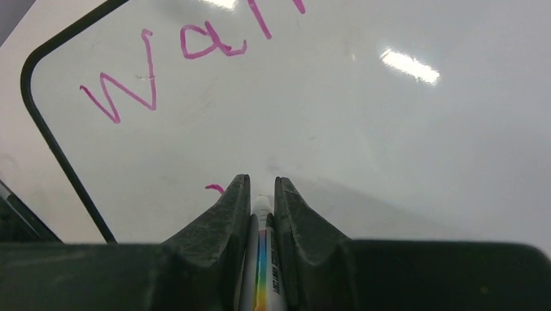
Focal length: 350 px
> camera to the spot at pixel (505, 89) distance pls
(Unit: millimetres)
approximately 166 millimetres
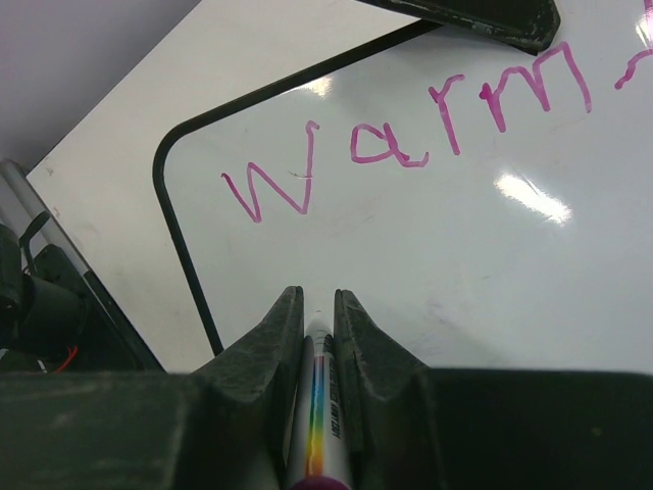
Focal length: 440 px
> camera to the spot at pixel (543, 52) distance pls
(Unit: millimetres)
approximately 172 millimetres
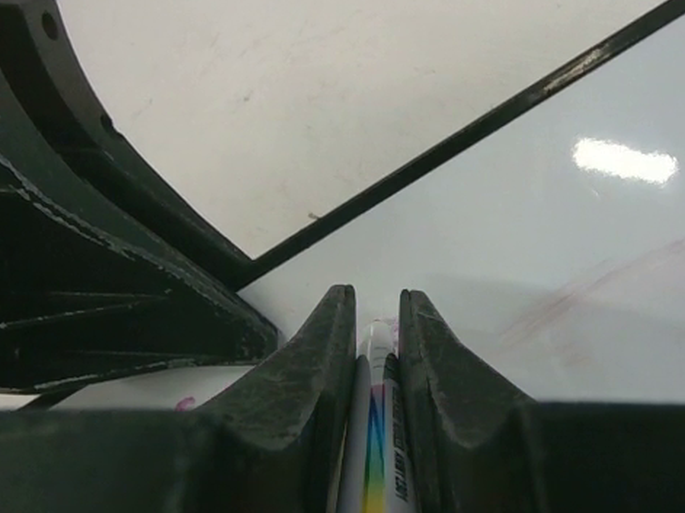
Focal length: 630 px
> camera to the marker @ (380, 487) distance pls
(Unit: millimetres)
approximately 80 millimetres
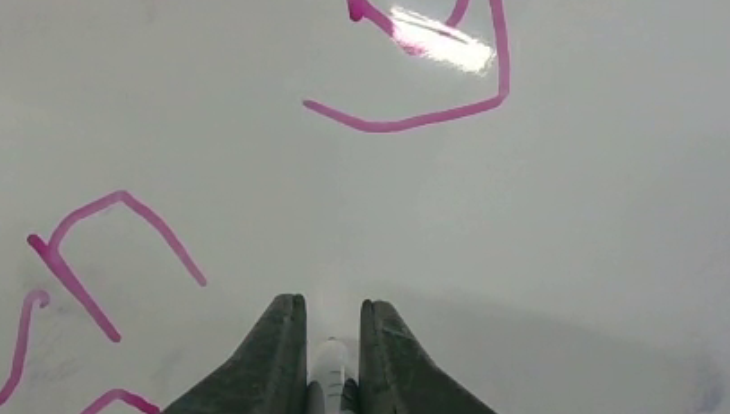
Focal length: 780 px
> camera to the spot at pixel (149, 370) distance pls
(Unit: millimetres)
approximately 185 millimetres
